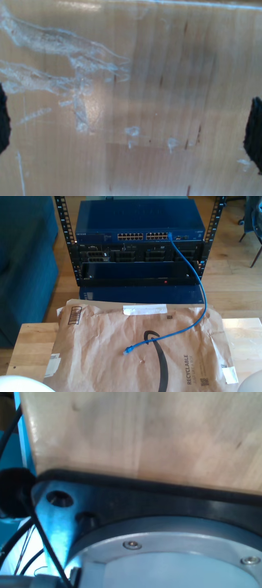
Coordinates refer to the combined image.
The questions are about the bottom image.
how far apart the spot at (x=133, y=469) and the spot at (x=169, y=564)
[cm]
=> ~4.3 cm
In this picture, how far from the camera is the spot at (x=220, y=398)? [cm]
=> Estimated at 10.1 cm.
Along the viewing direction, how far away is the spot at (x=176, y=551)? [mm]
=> That's 141 mm.
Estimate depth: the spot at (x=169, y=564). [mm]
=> I'd estimate 136 mm.
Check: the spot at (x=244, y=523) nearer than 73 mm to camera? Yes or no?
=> no
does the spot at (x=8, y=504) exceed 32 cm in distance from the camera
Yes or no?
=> no
